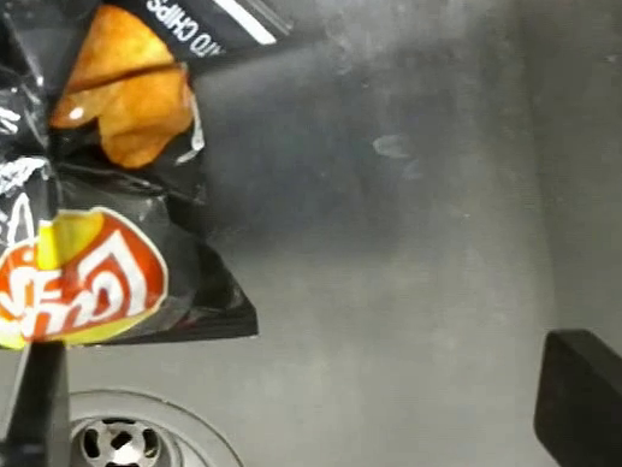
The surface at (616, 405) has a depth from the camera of 145 millimetres.
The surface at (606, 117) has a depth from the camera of 240 millimetres.
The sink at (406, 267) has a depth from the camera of 311 millimetres.
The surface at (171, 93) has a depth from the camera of 254 millimetres.
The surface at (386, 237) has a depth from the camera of 307 millimetres.
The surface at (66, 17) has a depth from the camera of 202 millimetres.
